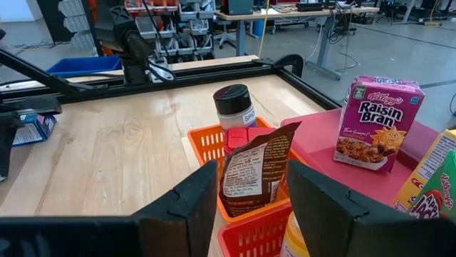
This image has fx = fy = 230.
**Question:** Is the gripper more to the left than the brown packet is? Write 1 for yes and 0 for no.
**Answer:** 1

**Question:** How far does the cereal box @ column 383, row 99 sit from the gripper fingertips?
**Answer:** approximately 0.245 m

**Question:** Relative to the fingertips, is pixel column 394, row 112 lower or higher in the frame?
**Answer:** higher

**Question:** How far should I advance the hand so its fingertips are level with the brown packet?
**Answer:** approximately 0.097 m

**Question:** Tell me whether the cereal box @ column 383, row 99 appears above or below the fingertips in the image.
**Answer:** above

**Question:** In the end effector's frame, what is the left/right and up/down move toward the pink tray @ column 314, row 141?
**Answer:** right 0.122 m, then down 0.087 m

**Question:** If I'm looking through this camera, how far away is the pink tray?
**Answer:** approximately 0.356 m

